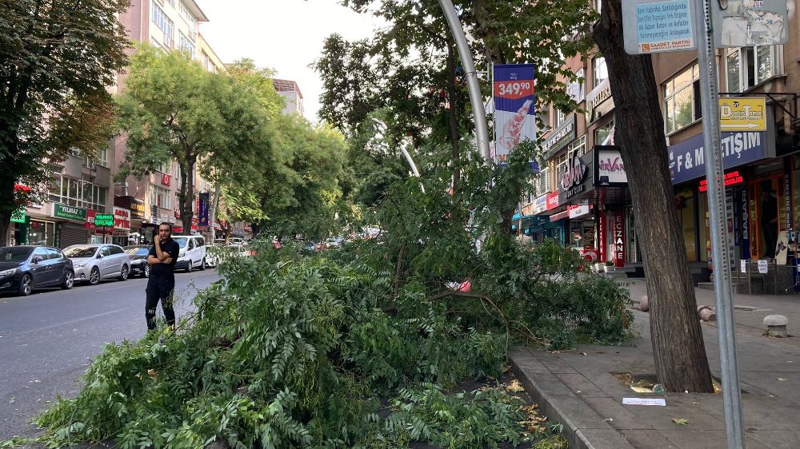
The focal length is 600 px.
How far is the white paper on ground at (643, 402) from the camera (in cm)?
468.4
